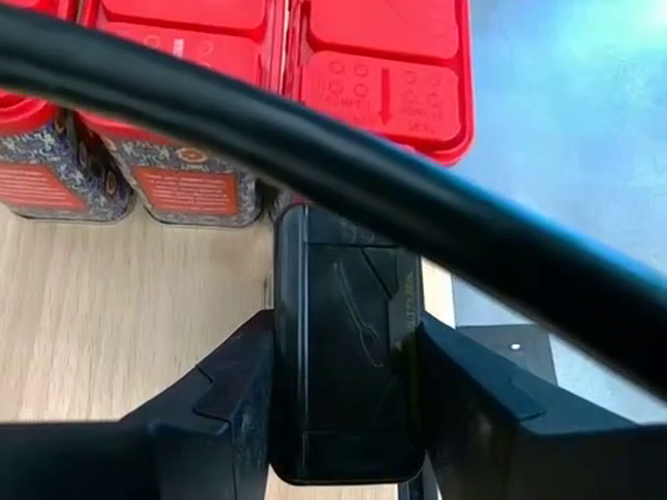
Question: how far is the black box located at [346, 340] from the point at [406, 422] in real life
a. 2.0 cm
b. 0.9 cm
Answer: a

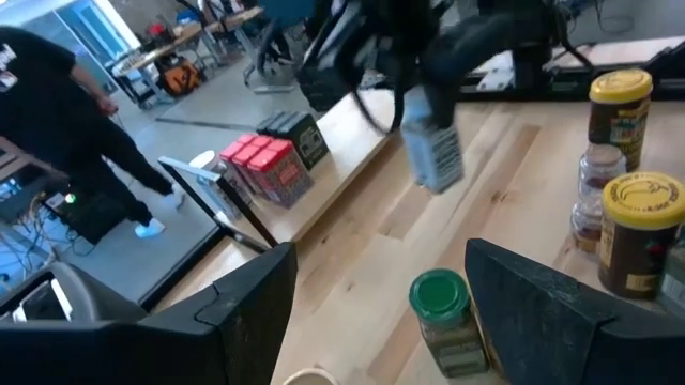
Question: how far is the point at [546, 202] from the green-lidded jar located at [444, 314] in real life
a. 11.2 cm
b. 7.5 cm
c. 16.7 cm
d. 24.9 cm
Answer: d

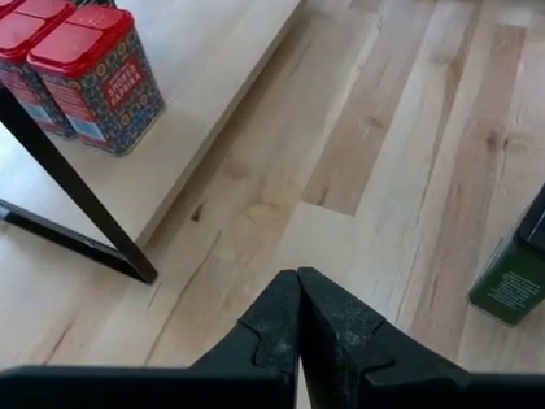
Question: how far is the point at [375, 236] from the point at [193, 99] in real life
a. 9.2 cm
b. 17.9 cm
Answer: b

